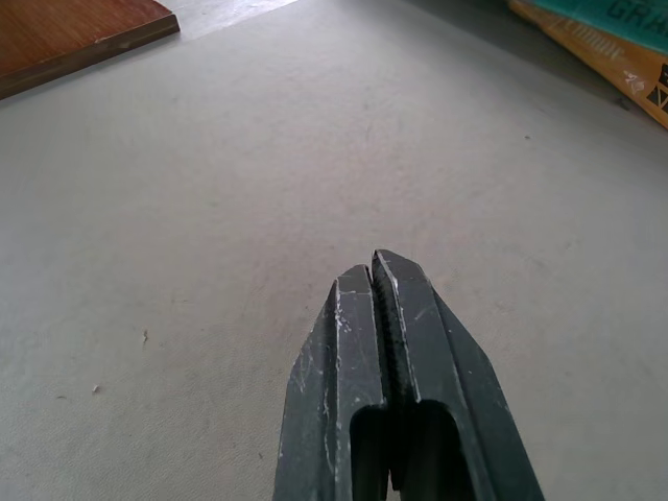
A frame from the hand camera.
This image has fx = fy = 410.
Operator: I'd like the distance from the camera to the spot at (192, 137).
Robot: 15.0 cm.
Operator: From where this photo was taken, how far away is the spot at (314, 269)?
Robot: 11.6 cm.
Operator: From the camera, how far is the spot at (566, 72)?
Robot: 17.3 cm.
Operator: Check which of the spot at (234, 18) and the spot at (234, 126) is farther from the camera.
Robot: The spot at (234, 18).
Operator: Is the spot at (630, 450) nearer to the point the photo was taken from than the spot at (199, 271)? Reply YES or NO.
Robot: YES.
